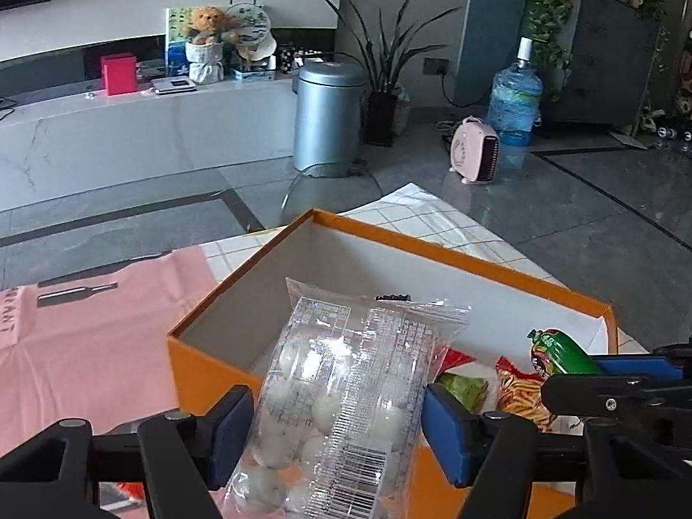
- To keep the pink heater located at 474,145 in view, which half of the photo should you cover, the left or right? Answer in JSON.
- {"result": "left"}
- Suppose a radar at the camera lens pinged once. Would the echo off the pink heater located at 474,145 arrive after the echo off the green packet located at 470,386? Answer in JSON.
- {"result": "yes"}
